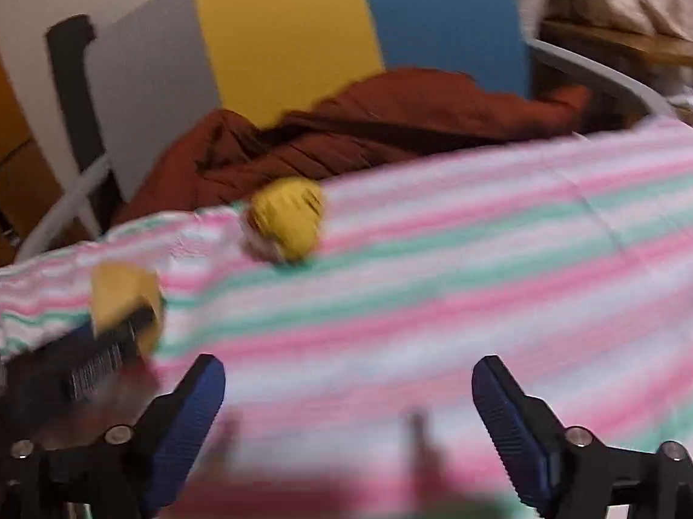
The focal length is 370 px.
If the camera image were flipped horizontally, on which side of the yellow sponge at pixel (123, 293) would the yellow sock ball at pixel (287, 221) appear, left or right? Left.
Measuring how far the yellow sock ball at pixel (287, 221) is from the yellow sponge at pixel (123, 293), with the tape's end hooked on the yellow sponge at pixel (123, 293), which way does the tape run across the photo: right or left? Right.
